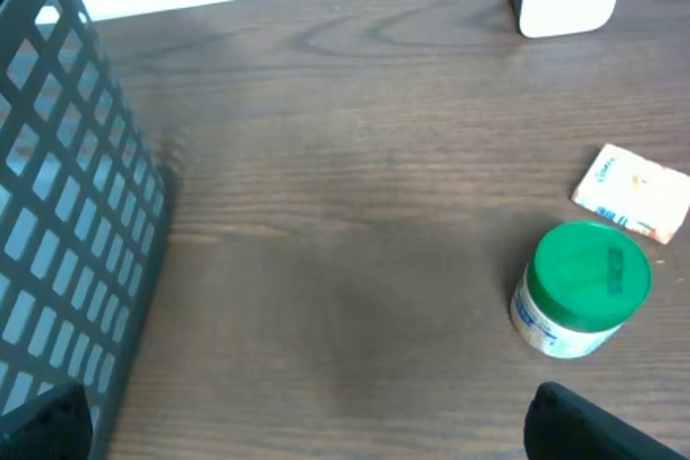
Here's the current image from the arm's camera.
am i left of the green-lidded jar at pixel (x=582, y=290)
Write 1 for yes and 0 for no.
1
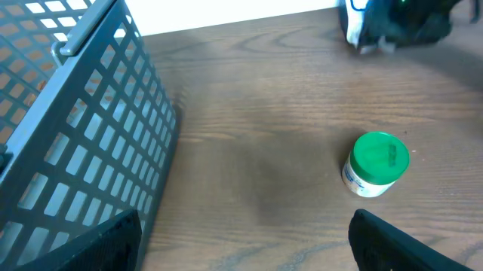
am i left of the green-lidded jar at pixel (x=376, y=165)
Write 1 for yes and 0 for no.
1
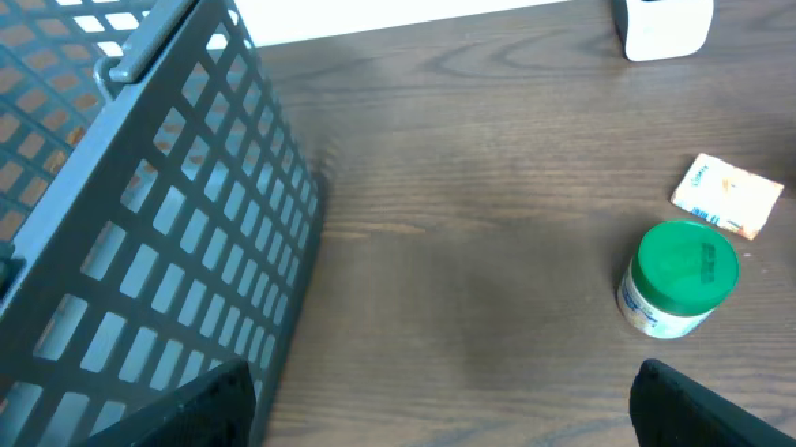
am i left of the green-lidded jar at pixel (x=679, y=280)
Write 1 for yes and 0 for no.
1
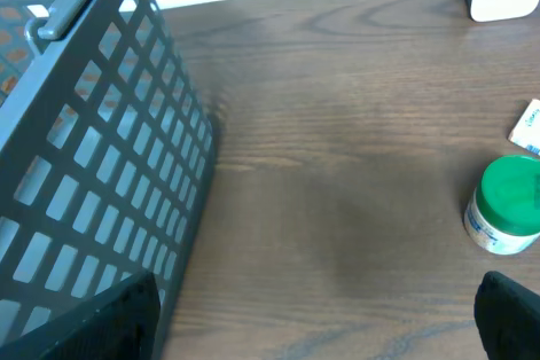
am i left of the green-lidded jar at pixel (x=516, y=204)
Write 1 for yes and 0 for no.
1
